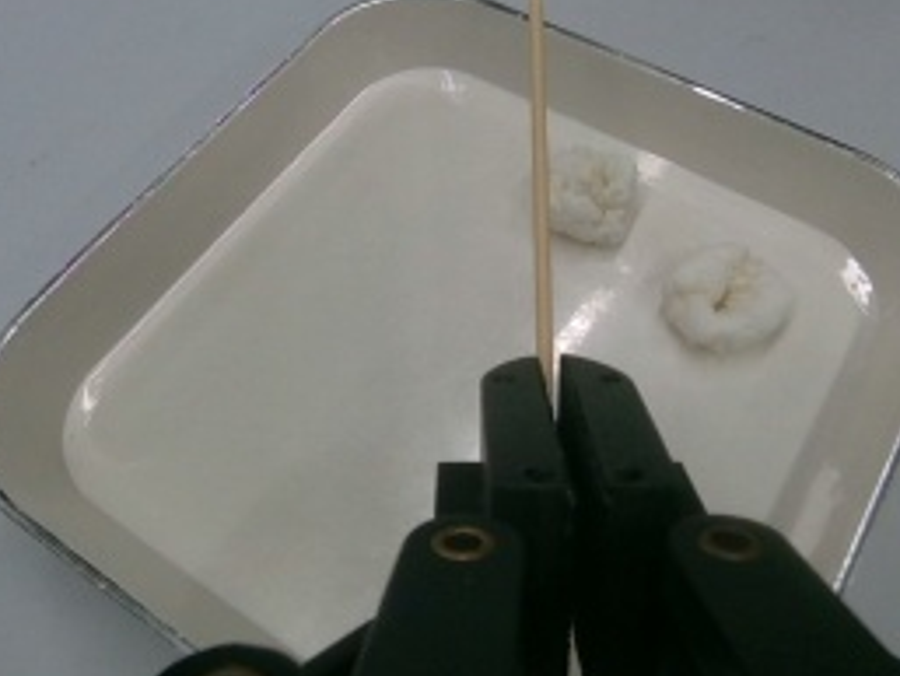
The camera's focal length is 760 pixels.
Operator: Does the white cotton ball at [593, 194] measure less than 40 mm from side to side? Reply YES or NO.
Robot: YES
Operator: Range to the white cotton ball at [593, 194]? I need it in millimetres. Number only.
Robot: 163
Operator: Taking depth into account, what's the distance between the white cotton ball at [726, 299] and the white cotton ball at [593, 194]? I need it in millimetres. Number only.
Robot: 36
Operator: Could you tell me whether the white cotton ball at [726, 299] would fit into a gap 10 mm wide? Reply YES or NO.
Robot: NO
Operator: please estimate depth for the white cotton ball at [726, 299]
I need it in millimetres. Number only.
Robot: 153
